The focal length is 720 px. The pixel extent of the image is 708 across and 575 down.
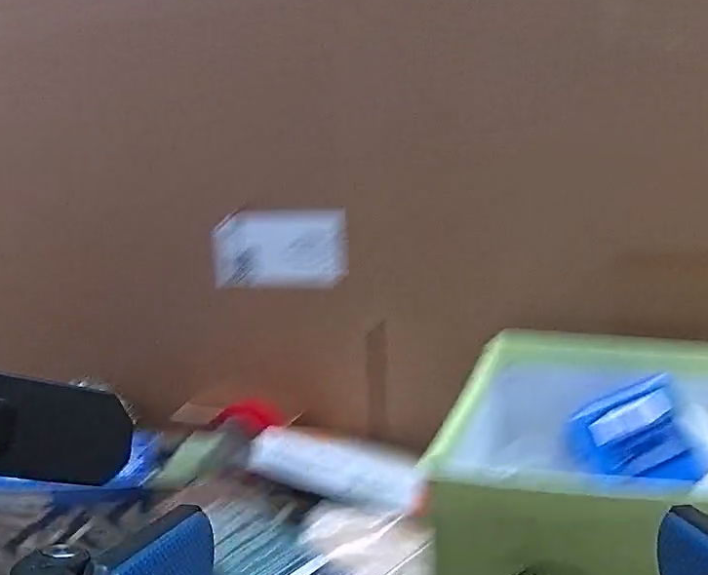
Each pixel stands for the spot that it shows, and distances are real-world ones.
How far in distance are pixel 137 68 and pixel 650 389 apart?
0.369 metres

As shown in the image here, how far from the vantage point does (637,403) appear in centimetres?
34.0

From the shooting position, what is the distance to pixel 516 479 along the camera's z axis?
25.6cm

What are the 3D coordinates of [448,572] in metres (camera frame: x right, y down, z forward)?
(0.036, 0.115, 0.275)

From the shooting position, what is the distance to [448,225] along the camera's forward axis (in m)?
0.420

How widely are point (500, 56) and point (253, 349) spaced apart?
241 millimetres

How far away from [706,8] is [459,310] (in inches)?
9.07

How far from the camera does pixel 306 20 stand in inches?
16.29

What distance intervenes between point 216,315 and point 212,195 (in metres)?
0.079

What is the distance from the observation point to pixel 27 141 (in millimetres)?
490

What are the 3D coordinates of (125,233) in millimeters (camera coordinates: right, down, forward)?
(-157, -38, 482)

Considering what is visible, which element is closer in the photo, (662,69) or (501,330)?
(662,69)

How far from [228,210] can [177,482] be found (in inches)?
6.70

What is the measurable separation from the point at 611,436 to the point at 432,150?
0.619 feet

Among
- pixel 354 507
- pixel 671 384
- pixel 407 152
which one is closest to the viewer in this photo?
pixel 671 384

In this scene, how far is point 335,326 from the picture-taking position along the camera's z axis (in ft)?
1.489

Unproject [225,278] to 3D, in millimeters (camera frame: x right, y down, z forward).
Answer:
(-83, -6, 467)

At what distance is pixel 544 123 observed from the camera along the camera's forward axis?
1.285 feet

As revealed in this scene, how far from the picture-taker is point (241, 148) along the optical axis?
1.456 ft

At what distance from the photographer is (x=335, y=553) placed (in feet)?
1.128

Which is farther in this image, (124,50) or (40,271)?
(40,271)

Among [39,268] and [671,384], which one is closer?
[671,384]

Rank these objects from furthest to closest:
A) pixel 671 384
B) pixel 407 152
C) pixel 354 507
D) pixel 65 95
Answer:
pixel 65 95 → pixel 407 152 → pixel 354 507 → pixel 671 384
